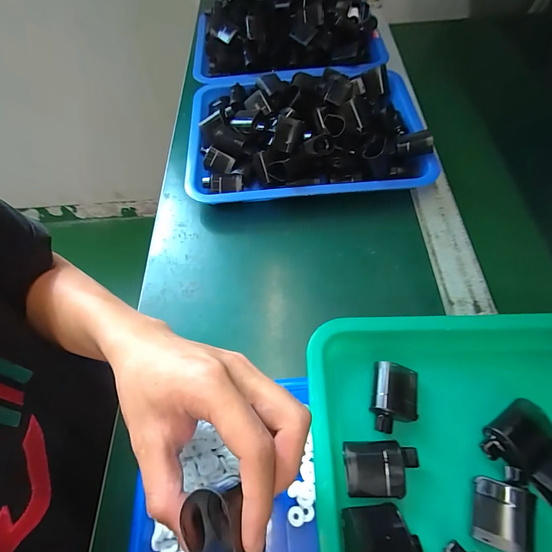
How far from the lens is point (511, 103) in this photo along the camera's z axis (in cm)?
106.9

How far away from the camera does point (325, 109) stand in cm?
46.4

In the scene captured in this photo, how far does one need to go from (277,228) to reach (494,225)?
1.430 meters

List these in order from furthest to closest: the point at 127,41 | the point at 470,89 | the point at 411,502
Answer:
the point at 470,89
the point at 127,41
the point at 411,502

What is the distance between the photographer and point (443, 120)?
1121 millimetres

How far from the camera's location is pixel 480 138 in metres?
1.187

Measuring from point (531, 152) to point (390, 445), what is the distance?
1.389m

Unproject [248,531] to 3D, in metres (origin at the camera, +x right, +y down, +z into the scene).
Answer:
(-0.012, 0.111, 0.138)

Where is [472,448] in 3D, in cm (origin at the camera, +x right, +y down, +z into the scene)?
(15.9, 14.1, 26.7)

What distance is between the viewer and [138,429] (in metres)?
0.167

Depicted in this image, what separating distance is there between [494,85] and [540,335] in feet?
3.393

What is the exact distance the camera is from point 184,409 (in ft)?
0.514

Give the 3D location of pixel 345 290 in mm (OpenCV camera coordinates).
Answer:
(80, 18, 383)

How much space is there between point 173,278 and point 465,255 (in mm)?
351

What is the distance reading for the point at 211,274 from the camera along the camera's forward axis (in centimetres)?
39.8

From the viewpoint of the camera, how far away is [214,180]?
0.444 m

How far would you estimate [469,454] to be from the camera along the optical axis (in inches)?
10.46

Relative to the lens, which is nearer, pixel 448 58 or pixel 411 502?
pixel 411 502

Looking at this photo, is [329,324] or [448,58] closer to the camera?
[329,324]

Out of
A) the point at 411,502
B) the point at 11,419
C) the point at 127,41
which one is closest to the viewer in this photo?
the point at 11,419

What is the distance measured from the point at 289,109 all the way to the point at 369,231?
7.74 inches

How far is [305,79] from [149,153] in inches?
35.26
